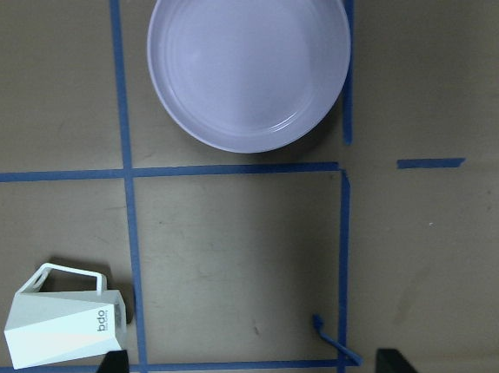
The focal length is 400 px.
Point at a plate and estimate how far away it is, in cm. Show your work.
Position in the image: (249, 73)
Opposite edges: (151, 76), (345, 76)
Span in pixels = 345 - 151 = 194 px
Actual span ≈ 19.3 cm
Depth = focal length × actual span / span in pixels = 400 × 19.3 / 194 = 39.8 cm
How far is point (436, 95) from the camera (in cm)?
42.6
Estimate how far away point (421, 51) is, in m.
0.417
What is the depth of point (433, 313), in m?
0.475
